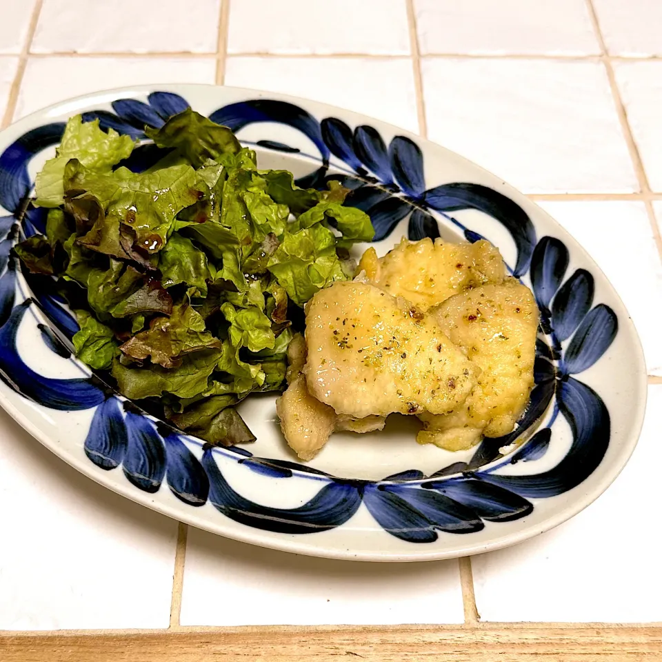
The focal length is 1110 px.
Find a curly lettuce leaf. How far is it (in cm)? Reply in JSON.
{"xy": [139, 197], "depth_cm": 43.7}
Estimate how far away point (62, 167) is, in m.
0.47
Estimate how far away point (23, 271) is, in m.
0.45
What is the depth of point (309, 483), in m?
0.41
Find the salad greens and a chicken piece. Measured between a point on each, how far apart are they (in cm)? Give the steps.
Salad greens: pixel (185, 266), depth ≈ 43.7 cm
Chicken piece: pixel (498, 360), depth ≈ 44.5 cm
Gap in the image plane ≈ 13.0 cm
Depth gap = 44.5 − 43.7 = 0.8 cm
Total distance = √(gap in the image plane² + depth gap²) = √(13.0² + 0.8²) = 13.0 cm
